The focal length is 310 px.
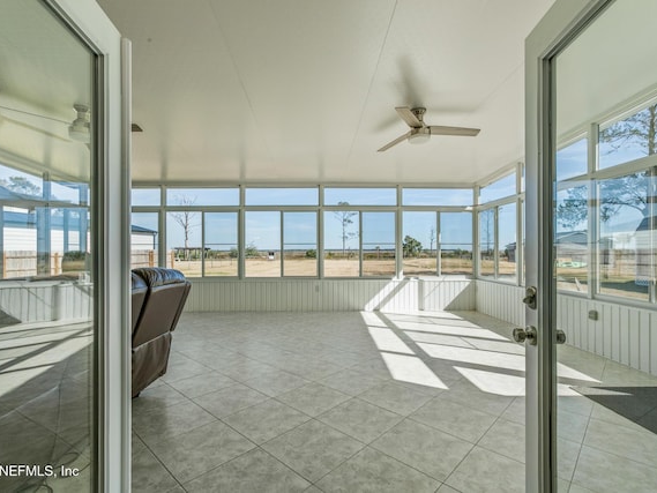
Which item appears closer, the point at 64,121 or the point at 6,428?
the point at 6,428

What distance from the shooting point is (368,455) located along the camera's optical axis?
1.95 meters

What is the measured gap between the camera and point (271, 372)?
330 cm

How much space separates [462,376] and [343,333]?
2045 millimetres

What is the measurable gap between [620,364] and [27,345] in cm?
199

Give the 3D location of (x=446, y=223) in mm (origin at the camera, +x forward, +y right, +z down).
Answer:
(6868, 2561, -500)

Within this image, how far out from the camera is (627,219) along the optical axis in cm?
102

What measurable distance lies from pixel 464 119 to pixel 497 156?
1782mm

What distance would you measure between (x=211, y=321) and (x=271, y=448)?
13.4 ft

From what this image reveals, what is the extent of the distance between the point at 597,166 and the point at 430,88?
2106mm

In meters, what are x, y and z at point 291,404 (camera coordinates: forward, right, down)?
(2.59, -0.31, 1.32)

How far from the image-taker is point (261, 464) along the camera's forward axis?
186cm

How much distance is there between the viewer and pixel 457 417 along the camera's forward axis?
242 cm

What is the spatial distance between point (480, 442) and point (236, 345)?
3128mm

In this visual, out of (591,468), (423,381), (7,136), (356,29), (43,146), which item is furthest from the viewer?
(423,381)

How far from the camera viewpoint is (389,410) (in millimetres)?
2512

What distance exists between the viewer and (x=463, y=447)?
205 centimetres

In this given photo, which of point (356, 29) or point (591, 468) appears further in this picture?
point (356, 29)

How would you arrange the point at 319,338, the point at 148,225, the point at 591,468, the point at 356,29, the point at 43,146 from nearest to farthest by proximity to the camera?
the point at 43,146 → the point at 591,468 → the point at 356,29 → the point at 319,338 → the point at 148,225

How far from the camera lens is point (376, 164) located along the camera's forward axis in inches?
214

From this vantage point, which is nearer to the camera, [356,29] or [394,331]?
[356,29]

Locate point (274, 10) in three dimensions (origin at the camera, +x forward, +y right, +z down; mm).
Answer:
(1956, -342, -1477)

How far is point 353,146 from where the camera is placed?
4.47 metres
